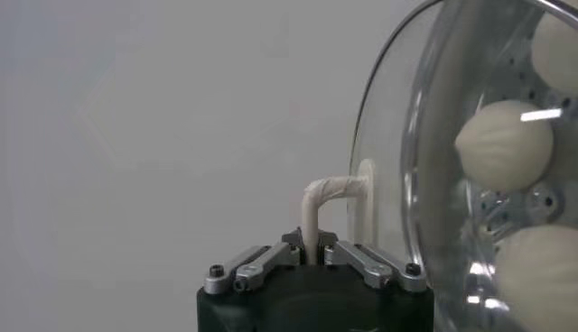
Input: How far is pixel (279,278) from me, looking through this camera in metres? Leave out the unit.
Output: 0.160
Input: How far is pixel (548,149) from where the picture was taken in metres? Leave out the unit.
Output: 0.212
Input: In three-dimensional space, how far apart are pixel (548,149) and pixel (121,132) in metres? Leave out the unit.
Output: 0.537
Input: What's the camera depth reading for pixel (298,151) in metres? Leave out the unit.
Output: 0.512
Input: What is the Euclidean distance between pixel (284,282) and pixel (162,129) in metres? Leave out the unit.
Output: 0.412
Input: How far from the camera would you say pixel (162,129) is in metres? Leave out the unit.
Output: 0.489
